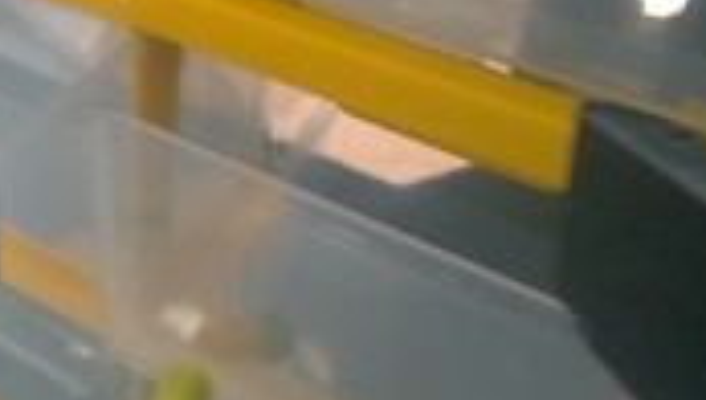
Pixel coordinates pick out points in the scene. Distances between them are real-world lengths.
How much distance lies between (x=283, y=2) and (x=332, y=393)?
8.3cm

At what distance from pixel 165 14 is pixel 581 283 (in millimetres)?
83

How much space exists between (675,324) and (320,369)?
0.102 m

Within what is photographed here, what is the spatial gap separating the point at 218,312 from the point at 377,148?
0.049m

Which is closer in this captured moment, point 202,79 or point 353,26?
point 353,26

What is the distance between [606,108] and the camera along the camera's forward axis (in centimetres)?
10.4

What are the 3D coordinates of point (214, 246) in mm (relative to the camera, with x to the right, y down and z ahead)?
(-28, 9, 174)

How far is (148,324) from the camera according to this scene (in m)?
0.197

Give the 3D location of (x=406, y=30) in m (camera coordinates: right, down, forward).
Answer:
(0.008, -0.027, 0.144)

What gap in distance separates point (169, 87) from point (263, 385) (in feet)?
0.224

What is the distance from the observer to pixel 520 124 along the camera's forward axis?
13.6 centimetres

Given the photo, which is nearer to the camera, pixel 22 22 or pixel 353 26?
pixel 353 26

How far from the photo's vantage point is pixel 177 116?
0.561ft

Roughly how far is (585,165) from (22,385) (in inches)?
8.84

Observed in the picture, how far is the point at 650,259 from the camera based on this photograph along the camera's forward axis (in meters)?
0.094

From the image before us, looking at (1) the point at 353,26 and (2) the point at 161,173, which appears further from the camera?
(2) the point at 161,173

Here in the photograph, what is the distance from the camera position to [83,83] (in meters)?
0.155

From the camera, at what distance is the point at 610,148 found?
9.7 centimetres

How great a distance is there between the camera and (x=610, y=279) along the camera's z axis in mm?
100

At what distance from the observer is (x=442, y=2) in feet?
0.462

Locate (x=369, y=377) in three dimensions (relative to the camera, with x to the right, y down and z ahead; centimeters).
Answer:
(0.2, 3.4, 18.0)
